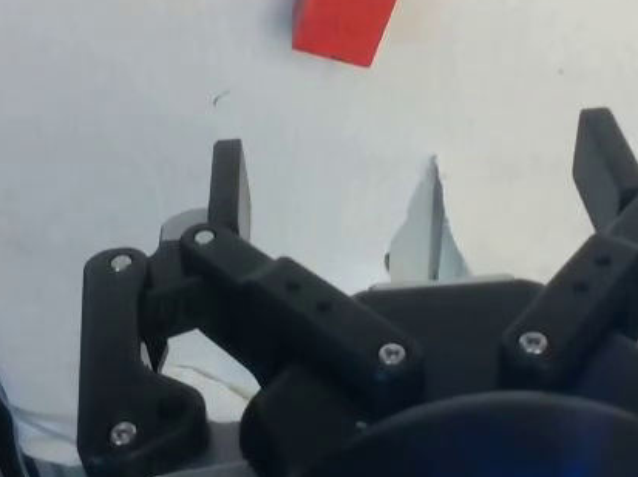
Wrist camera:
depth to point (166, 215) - 0.70 metres
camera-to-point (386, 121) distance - 0.65 metres
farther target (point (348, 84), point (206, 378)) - point (206, 378)
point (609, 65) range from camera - 0.62 metres
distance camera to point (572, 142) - 0.66 metres
